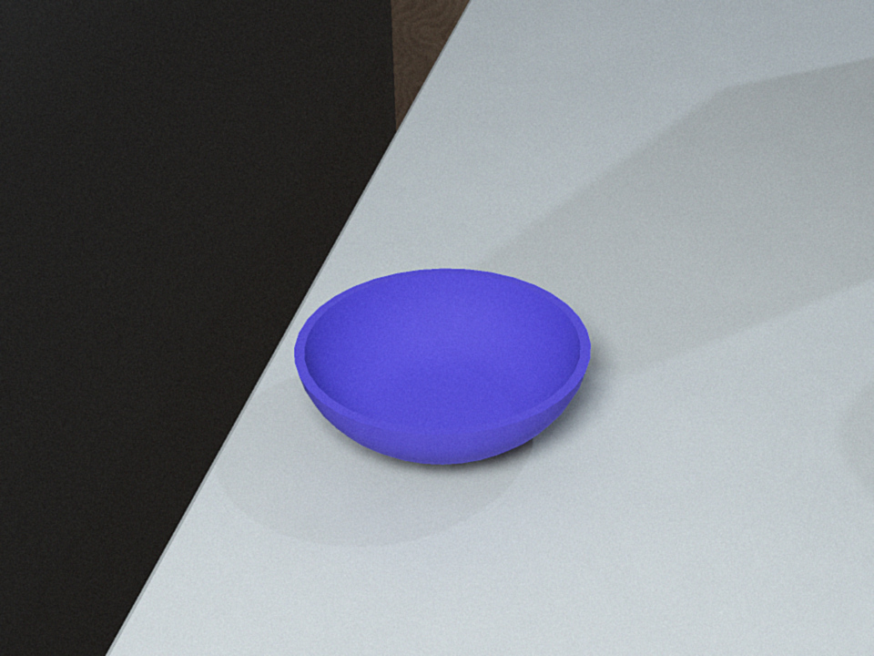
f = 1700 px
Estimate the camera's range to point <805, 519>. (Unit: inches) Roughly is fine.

18 inches

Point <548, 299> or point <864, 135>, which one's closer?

Point <548, 299>

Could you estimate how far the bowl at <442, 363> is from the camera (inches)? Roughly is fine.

21 inches

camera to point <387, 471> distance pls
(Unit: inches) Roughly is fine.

19 inches

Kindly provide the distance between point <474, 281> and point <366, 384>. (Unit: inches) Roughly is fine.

2 inches

